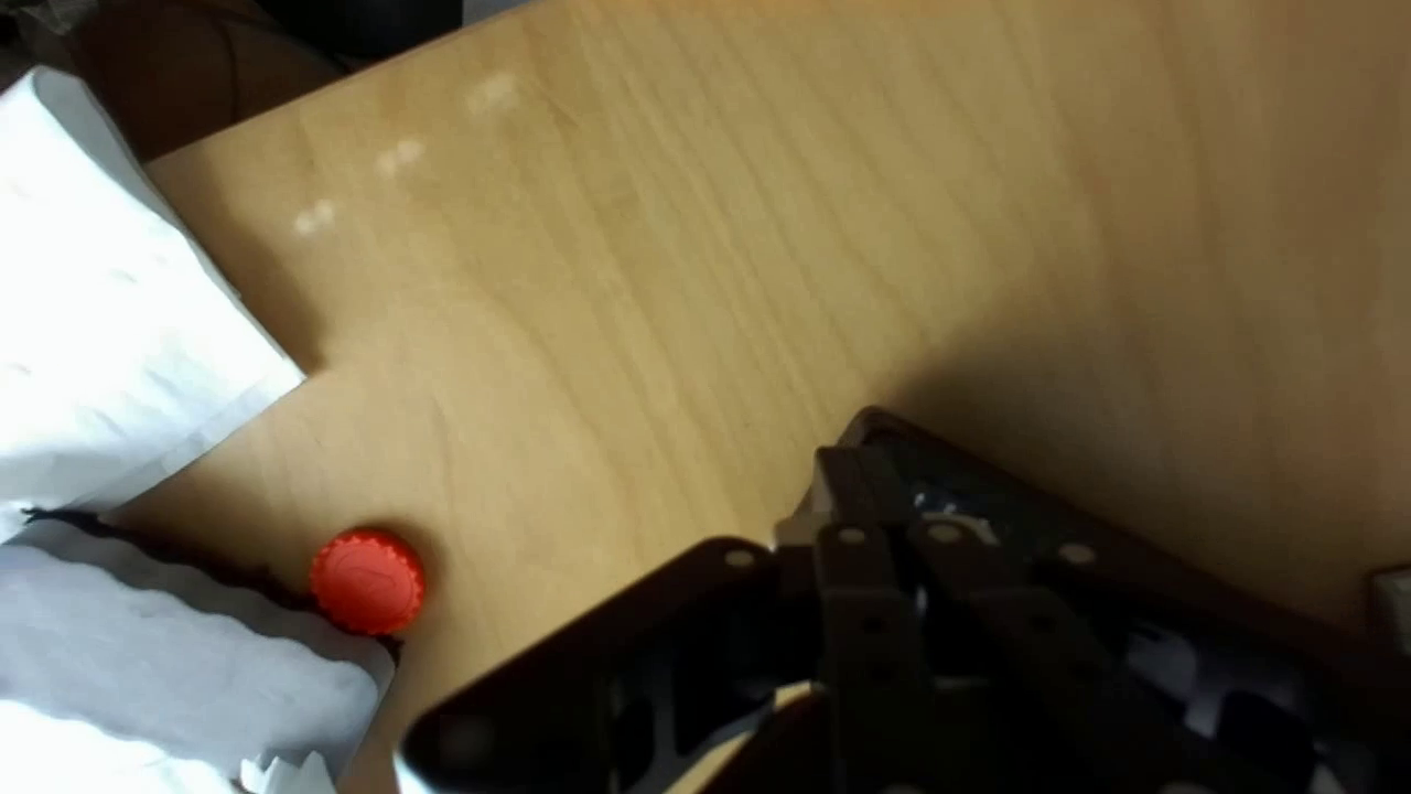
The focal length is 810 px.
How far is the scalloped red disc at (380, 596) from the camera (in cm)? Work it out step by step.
Physical size ~ 3.3 cm
Endpoints: (333, 539), (407, 628)
Size in pixels = sqrt((407 - 333)**2 + (628 - 539)**2) = 116 px
Distance = focal length * physical size / size in pixels = 810 * 3.3 / 116 = 23.0 cm
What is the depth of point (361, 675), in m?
0.225
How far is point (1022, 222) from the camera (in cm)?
18.9
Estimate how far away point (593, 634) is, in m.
0.103
